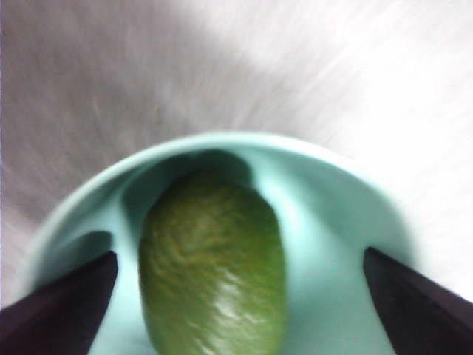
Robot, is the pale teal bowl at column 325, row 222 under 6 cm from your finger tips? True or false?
True.
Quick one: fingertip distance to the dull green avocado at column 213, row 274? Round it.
0.02 m.
